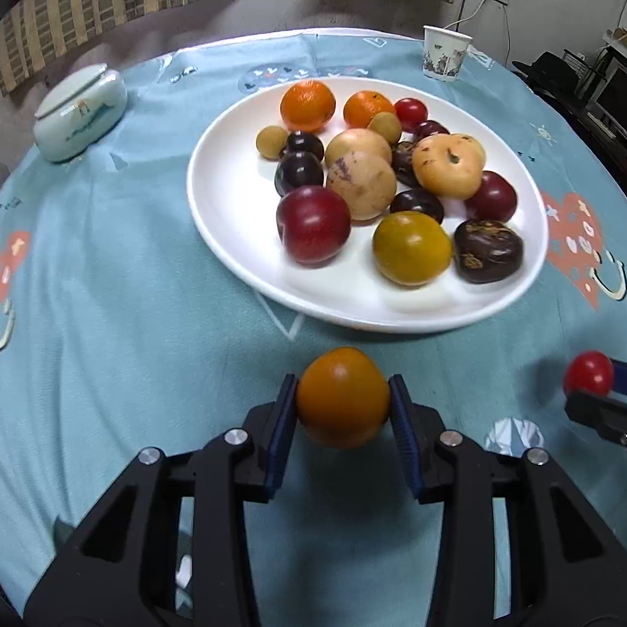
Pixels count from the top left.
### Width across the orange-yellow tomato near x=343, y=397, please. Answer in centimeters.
3.6 cm

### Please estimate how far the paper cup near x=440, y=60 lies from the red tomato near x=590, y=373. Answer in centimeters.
42.4 cm

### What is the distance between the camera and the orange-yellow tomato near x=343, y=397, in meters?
0.103 m

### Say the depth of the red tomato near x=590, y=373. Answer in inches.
4.0 in

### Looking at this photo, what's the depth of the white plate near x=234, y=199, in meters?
0.173 m

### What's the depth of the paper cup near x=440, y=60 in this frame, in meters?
0.293 m

